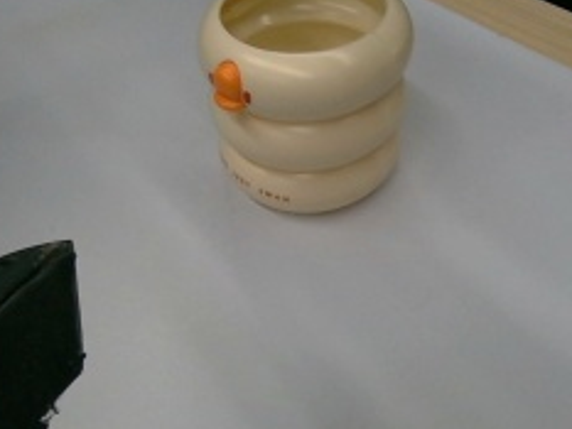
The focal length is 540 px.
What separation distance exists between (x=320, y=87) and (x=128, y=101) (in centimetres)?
19.2

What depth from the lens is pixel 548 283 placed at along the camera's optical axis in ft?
0.853

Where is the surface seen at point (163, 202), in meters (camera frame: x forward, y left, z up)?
(0.310, 0.071, 0.007)

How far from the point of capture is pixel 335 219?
0.294 m

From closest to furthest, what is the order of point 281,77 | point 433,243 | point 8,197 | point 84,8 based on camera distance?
point 281,77 < point 433,243 < point 8,197 < point 84,8

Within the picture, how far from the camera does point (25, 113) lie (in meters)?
0.371

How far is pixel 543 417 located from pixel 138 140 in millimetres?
272

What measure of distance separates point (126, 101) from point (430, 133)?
207 millimetres

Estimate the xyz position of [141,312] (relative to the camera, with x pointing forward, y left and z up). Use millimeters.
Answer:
(265, 72, -49)

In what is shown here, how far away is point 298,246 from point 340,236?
23 millimetres

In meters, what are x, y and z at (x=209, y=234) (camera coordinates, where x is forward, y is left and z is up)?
(0.293, 0.042, -0.011)

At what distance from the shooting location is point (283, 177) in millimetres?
271

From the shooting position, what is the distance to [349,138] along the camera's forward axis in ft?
0.833

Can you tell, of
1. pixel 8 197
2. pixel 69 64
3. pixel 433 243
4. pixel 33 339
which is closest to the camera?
pixel 33 339

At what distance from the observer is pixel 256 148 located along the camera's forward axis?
0.258 m

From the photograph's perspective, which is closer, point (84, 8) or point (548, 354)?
point (548, 354)

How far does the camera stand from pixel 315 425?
225 millimetres

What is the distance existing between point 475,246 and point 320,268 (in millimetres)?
81

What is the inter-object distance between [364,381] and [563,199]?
0.506ft

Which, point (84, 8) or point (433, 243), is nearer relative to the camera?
point (433, 243)

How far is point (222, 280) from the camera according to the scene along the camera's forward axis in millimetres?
274

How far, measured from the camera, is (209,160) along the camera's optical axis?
32.9cm

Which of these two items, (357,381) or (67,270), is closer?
(67,270)
